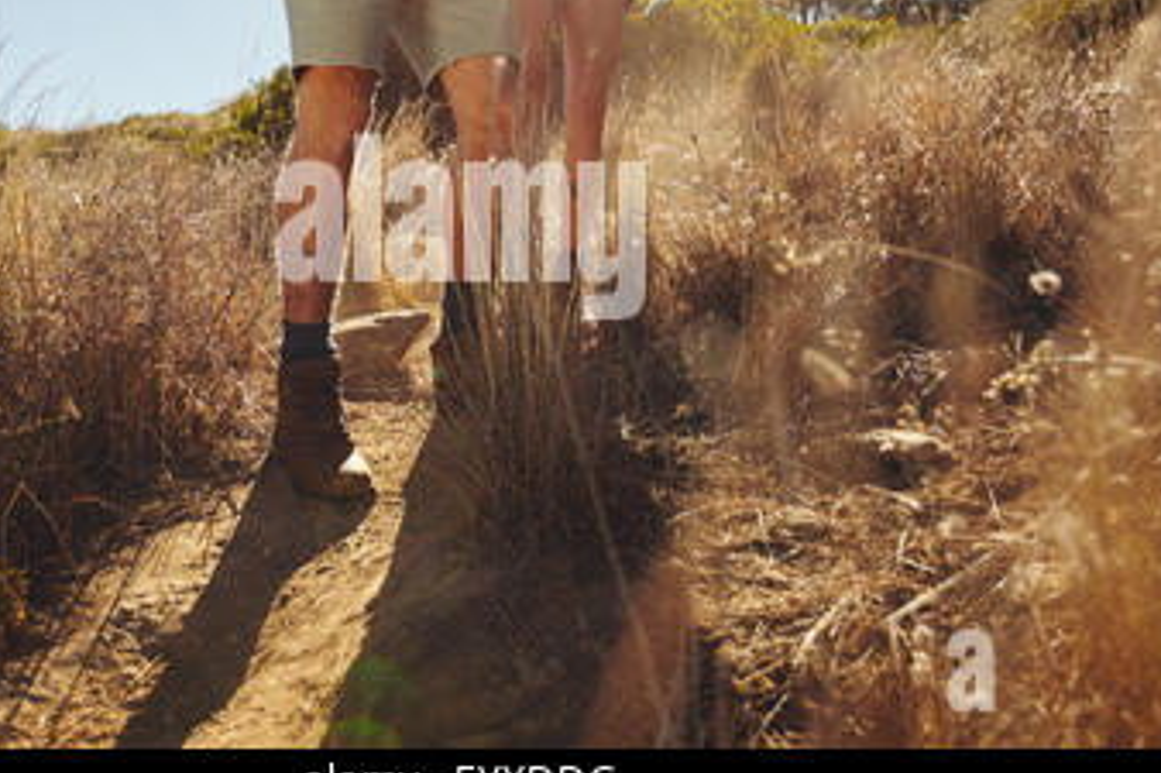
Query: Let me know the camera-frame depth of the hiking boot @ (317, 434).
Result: 1.44 meters
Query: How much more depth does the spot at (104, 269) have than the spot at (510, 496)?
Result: 0.41 meters
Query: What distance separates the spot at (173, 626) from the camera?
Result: 1.17 meters
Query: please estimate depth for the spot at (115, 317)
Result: 1.58 meters
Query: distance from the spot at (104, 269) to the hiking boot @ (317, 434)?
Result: 0.48 meters
